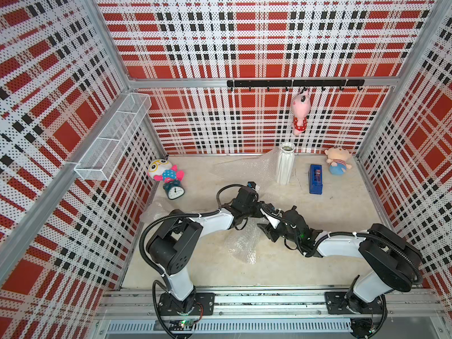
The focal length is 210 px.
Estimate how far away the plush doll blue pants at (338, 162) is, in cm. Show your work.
Physical span ≈ 16.3 cm
Endpoints: (338, 147), (338, 176)
Span in the image = 176 - 147 = 29 px
Distance from the camera = focal length * physical span / span in the image = 210 * 16.3 / 29 = 118.0 cm
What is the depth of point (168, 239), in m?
0.502
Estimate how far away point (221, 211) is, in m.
0.657
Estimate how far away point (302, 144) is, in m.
1.252
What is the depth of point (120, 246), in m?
0.879
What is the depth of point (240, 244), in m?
0.807
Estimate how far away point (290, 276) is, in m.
0.821
